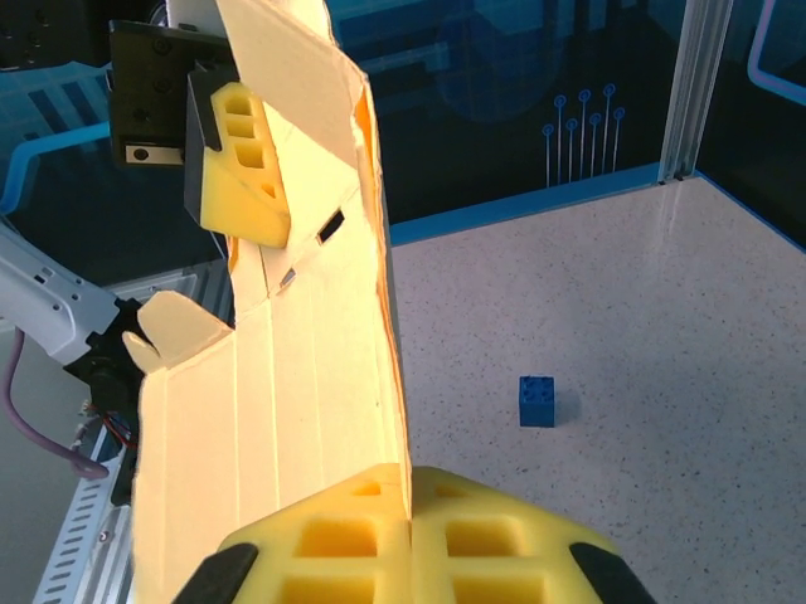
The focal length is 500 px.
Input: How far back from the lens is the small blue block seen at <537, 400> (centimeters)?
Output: 45.1 cm.
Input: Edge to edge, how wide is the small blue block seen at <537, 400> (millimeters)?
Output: 32 mm.
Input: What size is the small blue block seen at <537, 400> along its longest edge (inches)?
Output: 2.0 in.
